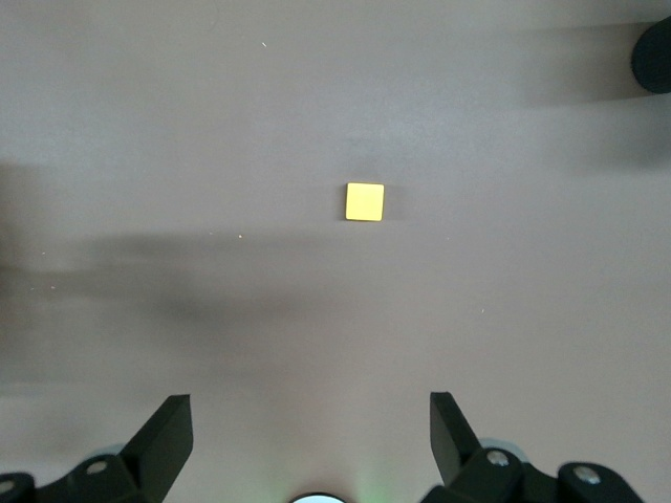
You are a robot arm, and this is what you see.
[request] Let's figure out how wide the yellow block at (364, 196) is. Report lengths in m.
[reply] roughly 0.050 meters
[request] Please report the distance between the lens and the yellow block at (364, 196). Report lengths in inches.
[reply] 21.9 inches, roughly.
